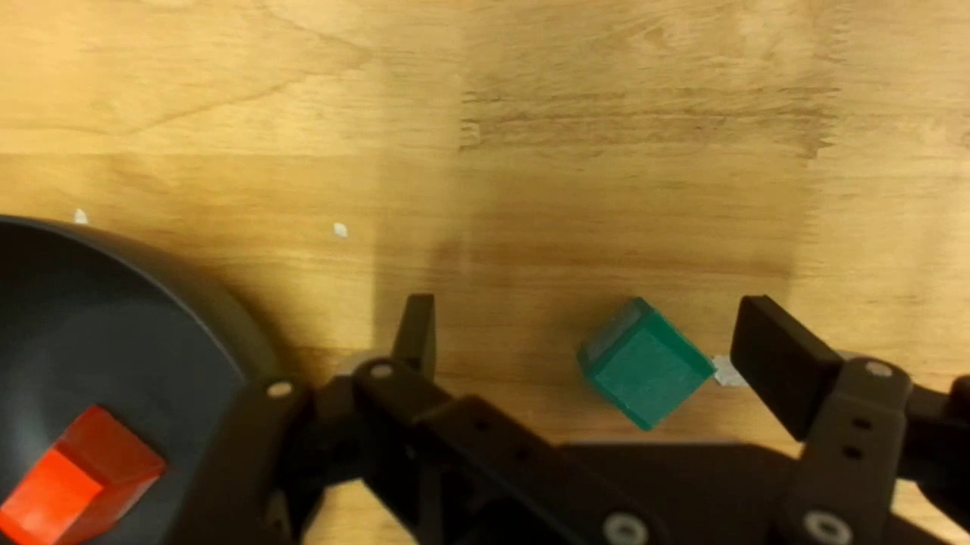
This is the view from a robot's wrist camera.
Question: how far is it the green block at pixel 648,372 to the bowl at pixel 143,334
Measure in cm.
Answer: 20.1 cm

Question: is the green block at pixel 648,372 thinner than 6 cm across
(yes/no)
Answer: Yes

